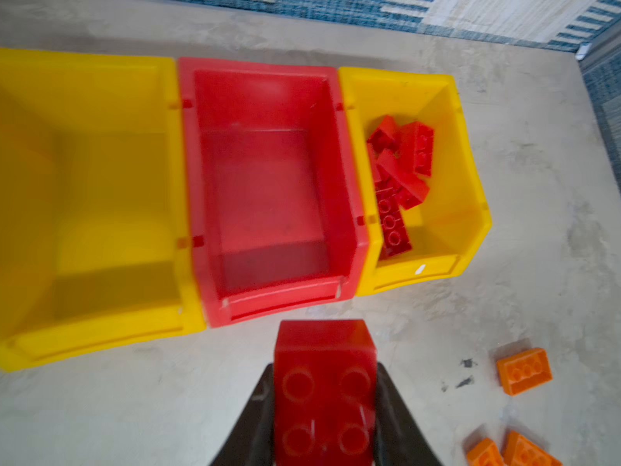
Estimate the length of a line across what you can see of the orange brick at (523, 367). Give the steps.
True span: about 3.9 cm
Edges: (518, 354), (531, 388)
Span in the image = sqrt((531 - 518)^2 + (388 - 354)^2) = 36 px
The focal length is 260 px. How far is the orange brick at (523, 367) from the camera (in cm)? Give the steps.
Depth = focal length * true span / span in the image = 260 * 3.9 / 36 = 28.2 cm
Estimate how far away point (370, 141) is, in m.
0.291
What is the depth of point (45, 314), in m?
0.186
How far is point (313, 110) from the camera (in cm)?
25.0
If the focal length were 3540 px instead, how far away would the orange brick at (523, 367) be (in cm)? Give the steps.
Depth = focal length * true span / span in the image = 3540 * 3.9 / 36 = 383.5 cm
